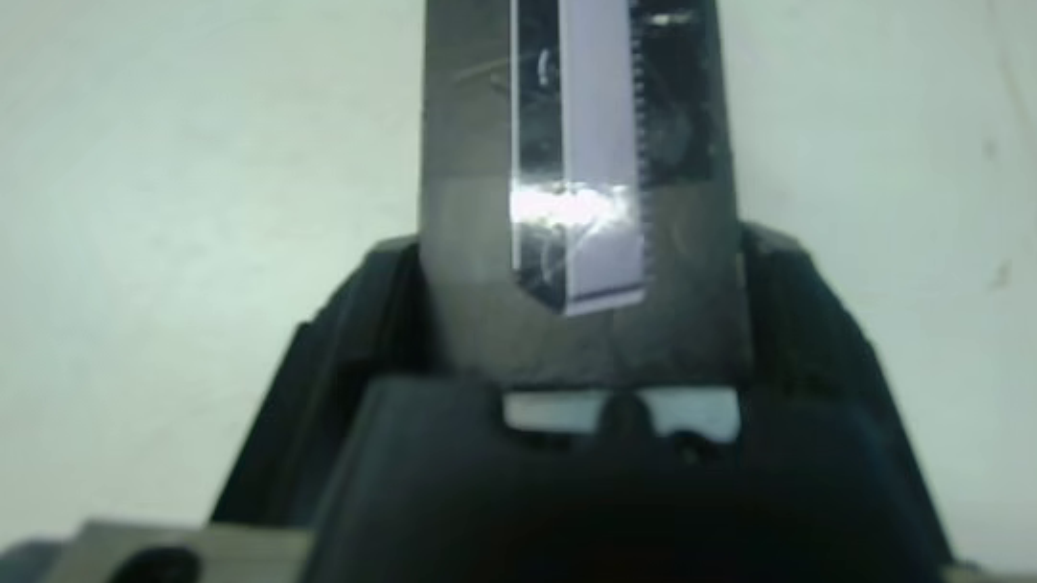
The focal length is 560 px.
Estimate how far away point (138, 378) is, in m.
0.142
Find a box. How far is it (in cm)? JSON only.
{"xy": [581, 234], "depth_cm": 9.6}
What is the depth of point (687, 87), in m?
0.101
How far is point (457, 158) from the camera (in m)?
0.100
